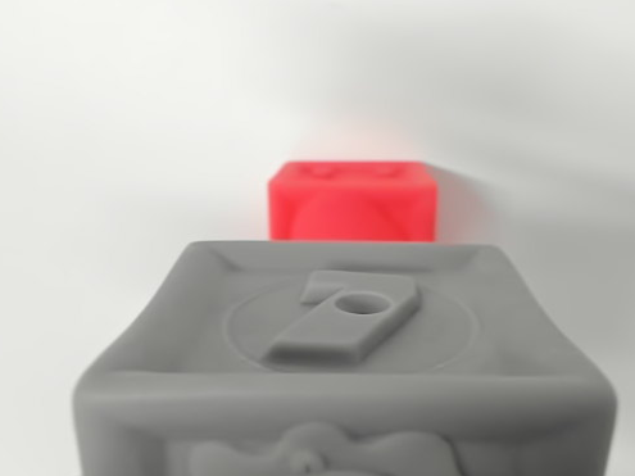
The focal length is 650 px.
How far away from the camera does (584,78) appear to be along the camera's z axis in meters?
0.24

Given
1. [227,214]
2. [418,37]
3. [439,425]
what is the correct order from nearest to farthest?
1. [439,425]
2. [418,37]
3. [227,214]

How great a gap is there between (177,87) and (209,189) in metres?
0.04

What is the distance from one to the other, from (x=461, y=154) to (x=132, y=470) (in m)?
0.20

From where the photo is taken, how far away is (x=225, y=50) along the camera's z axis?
0.25 m

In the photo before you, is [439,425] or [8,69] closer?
[439,425]

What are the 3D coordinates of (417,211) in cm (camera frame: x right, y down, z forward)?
(3.2, -0.9, 20.4)

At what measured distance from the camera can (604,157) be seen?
0.25 m

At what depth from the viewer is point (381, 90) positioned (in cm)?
24.5

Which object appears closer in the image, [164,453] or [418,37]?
[164,453]

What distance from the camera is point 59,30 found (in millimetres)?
248

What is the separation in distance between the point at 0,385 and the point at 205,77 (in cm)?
15.8

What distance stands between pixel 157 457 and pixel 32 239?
0.22 m

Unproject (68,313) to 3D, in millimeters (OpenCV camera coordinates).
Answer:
(-102, 31, 276)

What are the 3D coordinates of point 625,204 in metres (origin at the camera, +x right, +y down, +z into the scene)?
(0.121, -0.013, 0.250)

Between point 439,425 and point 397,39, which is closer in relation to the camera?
point 439,425

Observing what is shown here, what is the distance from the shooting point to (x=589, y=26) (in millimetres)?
235

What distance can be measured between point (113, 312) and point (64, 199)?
4.9 cm

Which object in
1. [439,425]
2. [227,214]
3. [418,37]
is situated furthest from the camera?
[227,214]

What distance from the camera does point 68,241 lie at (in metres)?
0.27

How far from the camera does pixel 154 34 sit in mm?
246

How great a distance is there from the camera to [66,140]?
258 mm
